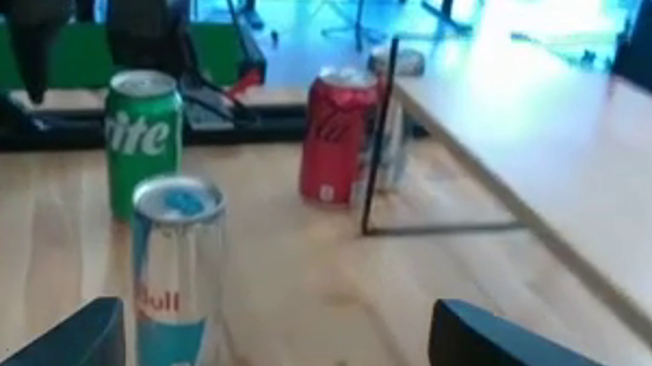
Checking: how far is the spot at pixel x=159, y=215 from my camera right now? Give it in cm. Round it.
37

Camera distance of the spot at pixel x=139, y=317? Give it in cm. Round it.
41

i need the depth for the spot at pixel x=375, y=137
Give it in cm. Round it.
65

From the spot at pixel x=544, y=258, how far is the spot at pixel x=159, y=215? Give it in cm. Round it.
39

Find the distance between the spot at pixel x=139, y=317 and the spot at pixel x=347, y=118. Give it in cm. Round it.
30

depth from camera for the spot at pixel x=347, y=118
Give it in cm. Round it.
64

